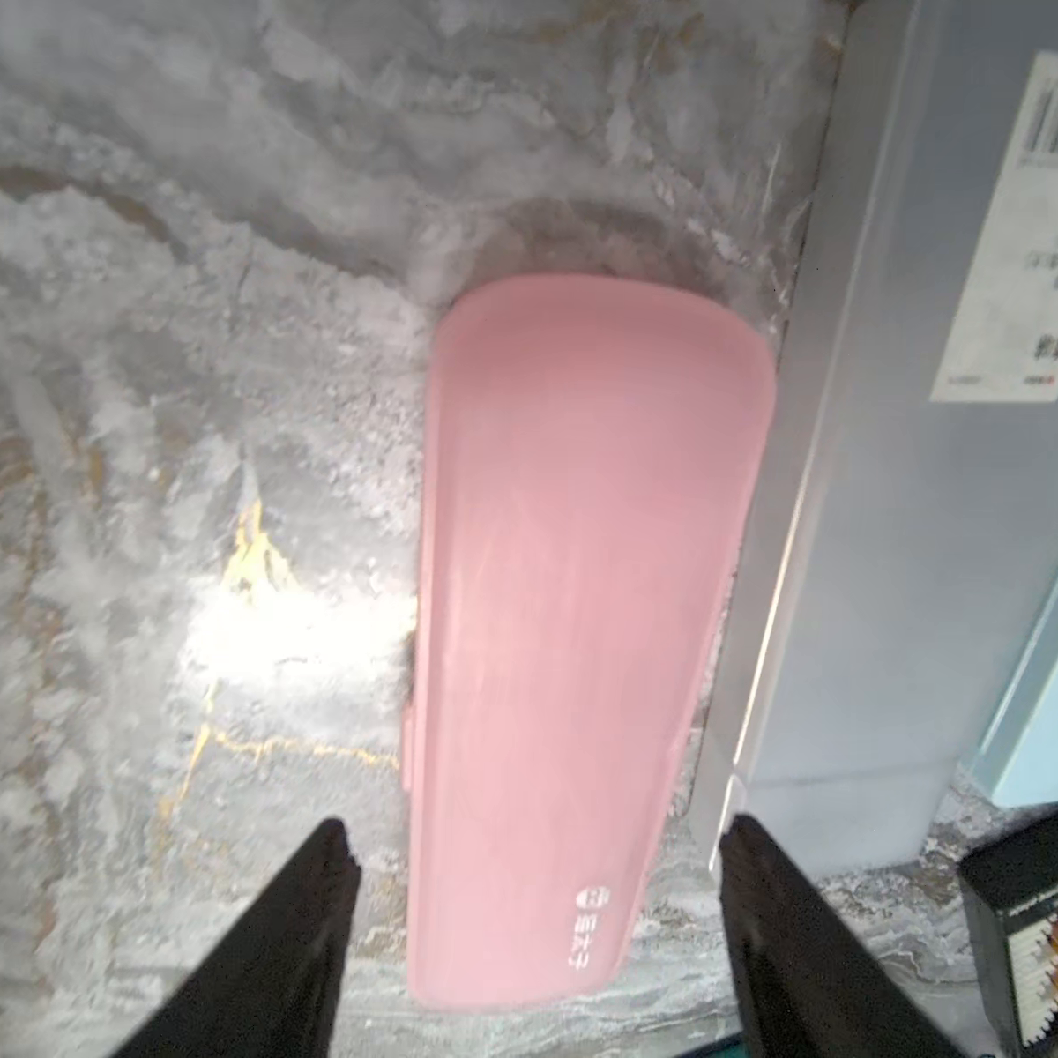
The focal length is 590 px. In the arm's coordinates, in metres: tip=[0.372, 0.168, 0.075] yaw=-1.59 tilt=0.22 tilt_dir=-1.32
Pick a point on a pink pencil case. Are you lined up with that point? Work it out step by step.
Pink pencil case: pixel (582, 595)
Going straight down, the gripper lands at: (506, 669)
Offset right in the image ≈ 0.018 m
Offset up in the image ≈ 0.017 m
Image right, in the arm's axes = (cos(yaw), sin(yaw)) = (cos(-1.59), sin(-1.59)) = (-0.019, -1.000)
Image up, in the arm's axes = (-sin(yaw), cos(yaw)) = (1.000, -0.019)
Move = offset right × image right + offset up × image up = 0.018 × (-0.019, -1.000) + 0.017 × (1.000, -0.019) = (0.017, -0.018) m
Goal = tip + move = (0.372, 0.168) + (0.017, -0.018) = (0.389, 0.150) m
Length of the move = √(0.017² + (-0.018)²) = 0.025 m
Lined up (within 0.02 m)? 0.025 ≥ 0.02, so no
